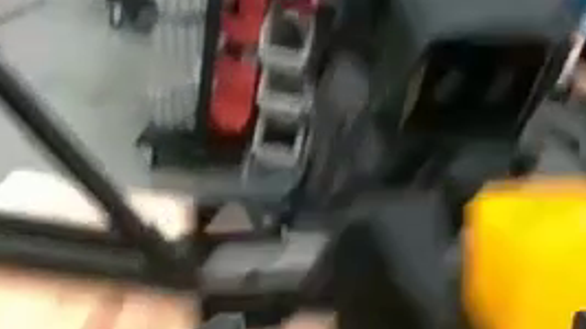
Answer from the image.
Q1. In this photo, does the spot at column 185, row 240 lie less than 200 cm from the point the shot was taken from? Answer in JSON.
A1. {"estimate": true}

